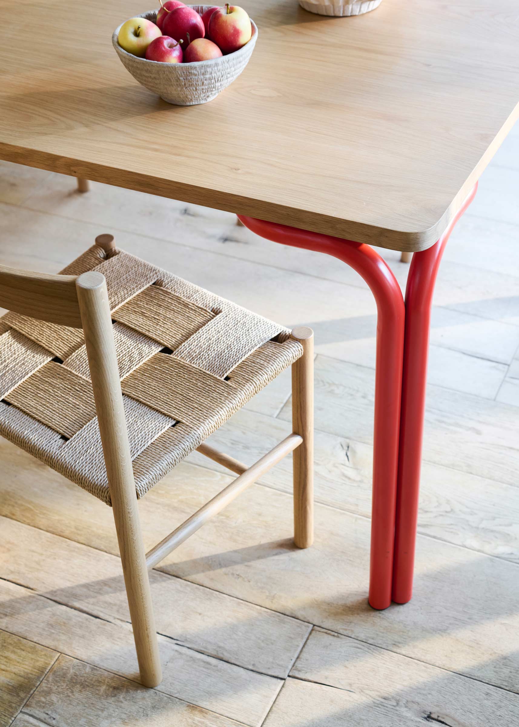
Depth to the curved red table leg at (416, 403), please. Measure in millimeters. Close to 1891 mm.
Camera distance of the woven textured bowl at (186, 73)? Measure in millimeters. Close to 1887 mm.
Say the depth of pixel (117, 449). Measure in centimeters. The depth is 172.0 cm.
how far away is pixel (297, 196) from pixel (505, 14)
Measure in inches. My estimate is 30.4 in.
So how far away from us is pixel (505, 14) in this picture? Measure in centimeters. 222.5 cm.
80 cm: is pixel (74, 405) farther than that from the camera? Yes
